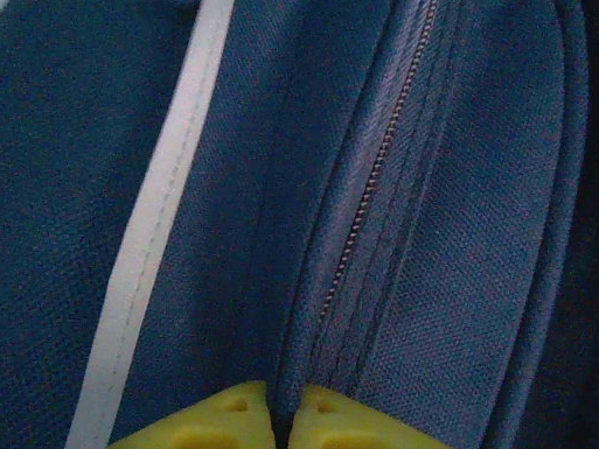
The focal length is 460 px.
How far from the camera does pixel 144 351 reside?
0.367 feet

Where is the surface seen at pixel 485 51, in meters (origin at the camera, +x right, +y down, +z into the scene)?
(0.049, -0.045, 0.123)

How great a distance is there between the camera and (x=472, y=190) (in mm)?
109

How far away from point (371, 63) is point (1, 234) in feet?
0.356

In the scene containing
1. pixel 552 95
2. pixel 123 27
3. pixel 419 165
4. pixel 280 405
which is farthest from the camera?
pixel 123 27

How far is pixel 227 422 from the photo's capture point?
71mm

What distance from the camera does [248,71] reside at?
12.8 centimetres

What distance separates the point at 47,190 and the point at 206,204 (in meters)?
0.048

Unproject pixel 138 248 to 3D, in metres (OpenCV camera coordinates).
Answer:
(-0.041, 0.006, 0.114)

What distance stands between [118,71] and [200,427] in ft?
0.387

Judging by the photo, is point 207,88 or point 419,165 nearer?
point 419,165

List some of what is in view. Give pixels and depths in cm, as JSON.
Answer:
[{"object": "navy fabric", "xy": [462, 221], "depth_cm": 10.6}]

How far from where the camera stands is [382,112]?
89 millimetres

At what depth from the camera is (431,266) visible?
0.339ft

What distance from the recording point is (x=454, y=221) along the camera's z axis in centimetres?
10.6

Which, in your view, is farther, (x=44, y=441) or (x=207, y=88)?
(x=207, y=88)

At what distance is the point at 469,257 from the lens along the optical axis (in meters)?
0.105

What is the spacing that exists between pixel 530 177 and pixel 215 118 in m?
0.082
